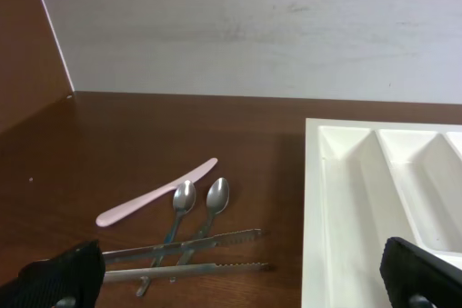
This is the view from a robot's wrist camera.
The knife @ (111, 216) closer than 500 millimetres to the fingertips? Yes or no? Yes
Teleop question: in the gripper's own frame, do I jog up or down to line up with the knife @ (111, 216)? Down
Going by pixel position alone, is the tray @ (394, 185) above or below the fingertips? Above
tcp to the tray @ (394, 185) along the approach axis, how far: 187 millimetres
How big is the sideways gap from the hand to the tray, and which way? Right: 155 millimetres
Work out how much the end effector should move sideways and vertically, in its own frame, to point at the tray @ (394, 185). Right: 155 millimetres / down: 94 millimetres
